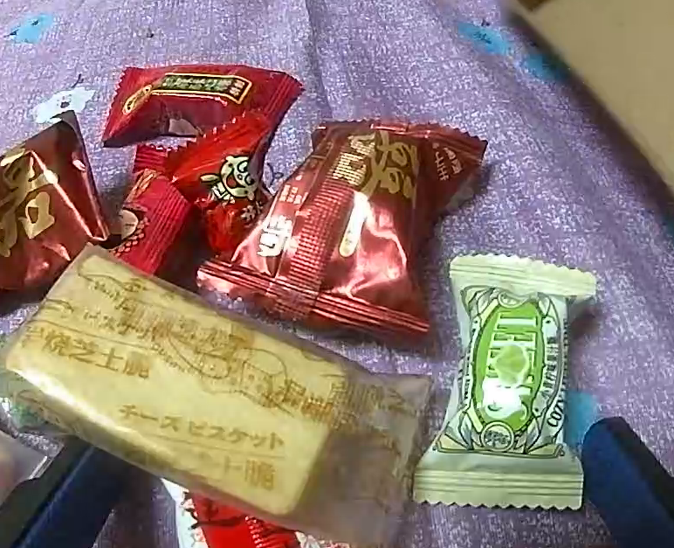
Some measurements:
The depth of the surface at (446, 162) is 14cm.
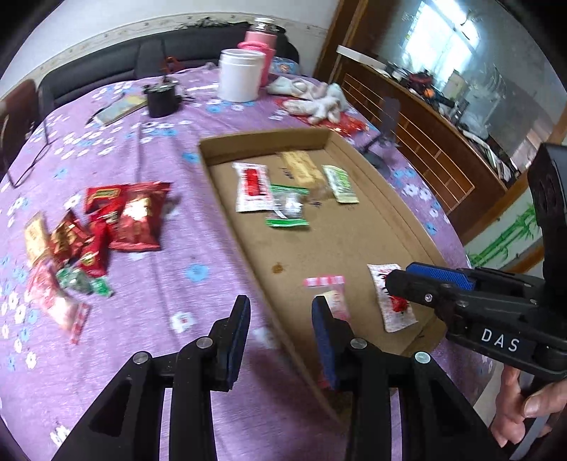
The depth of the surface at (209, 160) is 24cm.
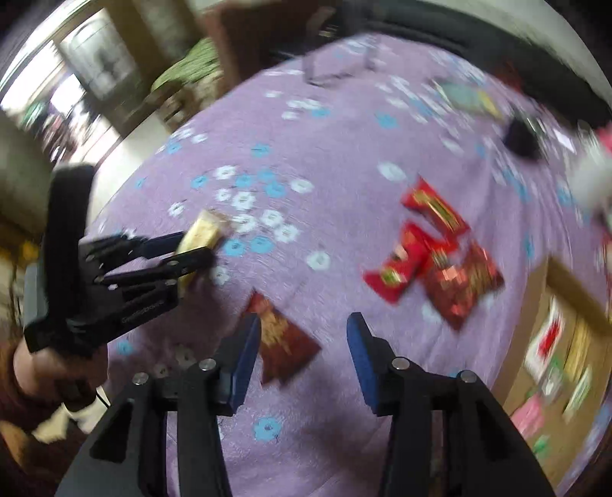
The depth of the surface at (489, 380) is 13cm.
